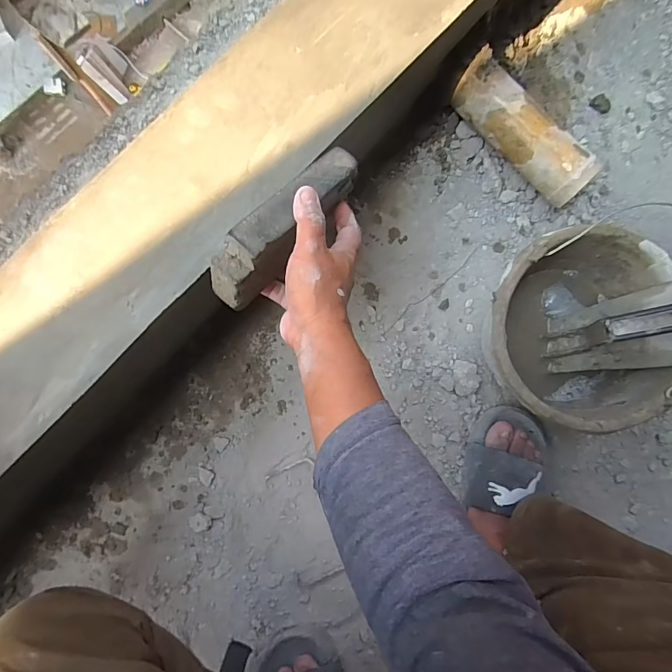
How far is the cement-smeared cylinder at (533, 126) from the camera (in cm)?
56.0
